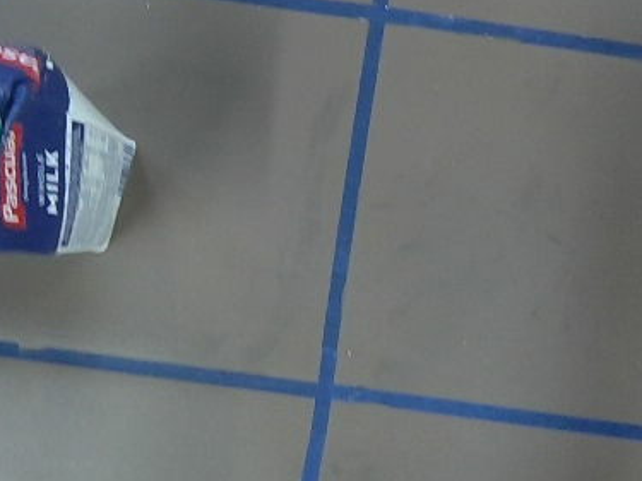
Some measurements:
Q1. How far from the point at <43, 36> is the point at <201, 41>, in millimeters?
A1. 95

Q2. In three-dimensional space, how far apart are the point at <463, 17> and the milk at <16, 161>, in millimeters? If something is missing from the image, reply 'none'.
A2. 295

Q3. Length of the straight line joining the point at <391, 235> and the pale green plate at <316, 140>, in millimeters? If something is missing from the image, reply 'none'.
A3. none

